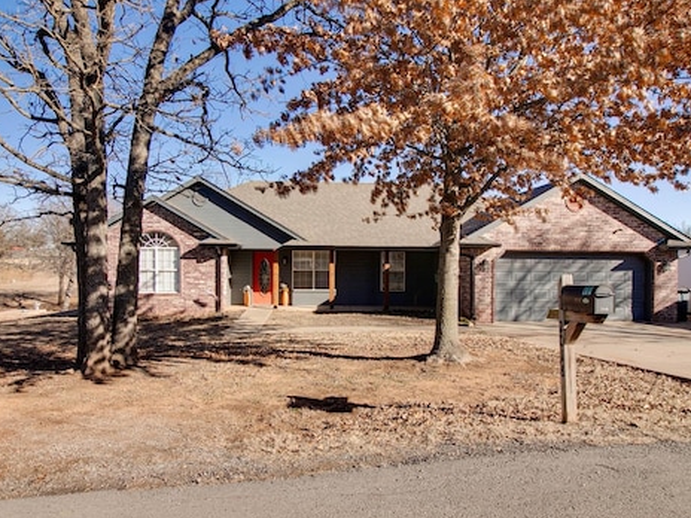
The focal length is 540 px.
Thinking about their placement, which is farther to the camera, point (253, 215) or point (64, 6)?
point (253, 215)

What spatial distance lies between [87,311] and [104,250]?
105 centimetres

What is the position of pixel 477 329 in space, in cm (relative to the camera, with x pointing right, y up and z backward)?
(388, -210, -1582)

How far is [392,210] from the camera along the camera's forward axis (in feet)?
75.6

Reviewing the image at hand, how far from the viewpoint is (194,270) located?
1928cm

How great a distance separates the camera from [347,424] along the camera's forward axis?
588cm

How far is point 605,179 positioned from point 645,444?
17.7 feet

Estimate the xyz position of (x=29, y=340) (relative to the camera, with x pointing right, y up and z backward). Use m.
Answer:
(-7.88, -2.03, -13.37)

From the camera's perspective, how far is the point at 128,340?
30.7 feet

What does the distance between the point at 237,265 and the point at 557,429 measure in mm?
17214

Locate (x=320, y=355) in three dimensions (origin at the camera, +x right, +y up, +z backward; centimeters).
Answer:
(-50, -195, -1082)

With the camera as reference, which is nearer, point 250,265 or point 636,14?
point 636,14

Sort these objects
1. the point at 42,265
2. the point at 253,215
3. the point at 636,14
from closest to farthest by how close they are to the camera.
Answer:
the point at 636,14, the point at 253,215, the point at 42,265

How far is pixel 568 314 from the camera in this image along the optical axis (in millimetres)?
5682

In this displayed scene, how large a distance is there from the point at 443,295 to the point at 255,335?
5565 millimetres

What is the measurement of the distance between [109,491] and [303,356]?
6578mm

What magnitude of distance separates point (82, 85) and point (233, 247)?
12.5 m

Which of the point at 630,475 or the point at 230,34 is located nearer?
the point at 630,475

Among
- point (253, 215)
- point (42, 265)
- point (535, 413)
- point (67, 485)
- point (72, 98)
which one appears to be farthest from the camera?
point (42, 265)

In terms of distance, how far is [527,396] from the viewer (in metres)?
7.15

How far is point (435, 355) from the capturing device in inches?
394

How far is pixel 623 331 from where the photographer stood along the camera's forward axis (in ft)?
50.8

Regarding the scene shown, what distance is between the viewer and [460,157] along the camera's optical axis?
9345 mm
